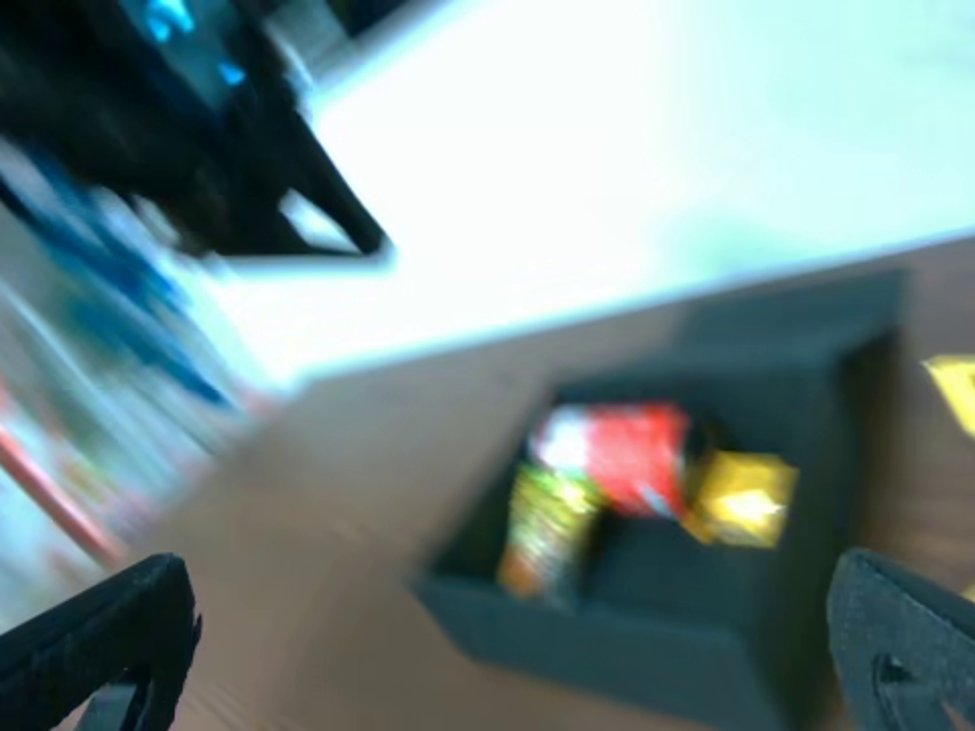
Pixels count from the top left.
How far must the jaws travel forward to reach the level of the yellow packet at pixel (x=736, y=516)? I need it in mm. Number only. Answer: 229
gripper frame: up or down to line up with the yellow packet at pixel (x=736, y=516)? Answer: down
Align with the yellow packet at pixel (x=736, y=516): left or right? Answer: right
